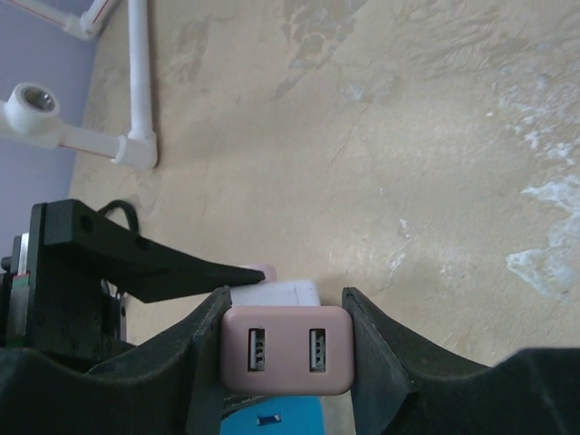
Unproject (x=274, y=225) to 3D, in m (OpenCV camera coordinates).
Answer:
(-0.013, 0.006, 0.328)

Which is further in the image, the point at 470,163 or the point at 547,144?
the point at 470,163

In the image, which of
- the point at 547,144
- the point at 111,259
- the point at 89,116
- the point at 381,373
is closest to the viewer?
the point at 381,373

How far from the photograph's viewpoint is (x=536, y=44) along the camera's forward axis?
20.8cm

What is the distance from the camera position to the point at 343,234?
0.28 m

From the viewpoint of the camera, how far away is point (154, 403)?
0.204 ft

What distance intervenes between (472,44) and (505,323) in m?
0.16

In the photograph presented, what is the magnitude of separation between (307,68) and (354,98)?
0.06 metres

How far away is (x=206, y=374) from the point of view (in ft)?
0.32

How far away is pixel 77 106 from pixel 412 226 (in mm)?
713

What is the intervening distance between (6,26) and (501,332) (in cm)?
82.7

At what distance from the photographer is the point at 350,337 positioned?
0.363 ft

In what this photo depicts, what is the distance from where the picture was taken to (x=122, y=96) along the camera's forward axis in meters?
0.60

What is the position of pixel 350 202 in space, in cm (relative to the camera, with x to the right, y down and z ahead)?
(4.3, -1.0, 27.8)

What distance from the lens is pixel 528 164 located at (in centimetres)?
20.2

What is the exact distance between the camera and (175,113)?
0.48 metres

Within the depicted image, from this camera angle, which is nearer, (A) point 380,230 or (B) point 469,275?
(B) point 469,275

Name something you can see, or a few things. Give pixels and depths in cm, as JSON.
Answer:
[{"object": "plug", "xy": [286, 348], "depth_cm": 10.8}, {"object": "cube", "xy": [278, 292], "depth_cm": 23.0}]
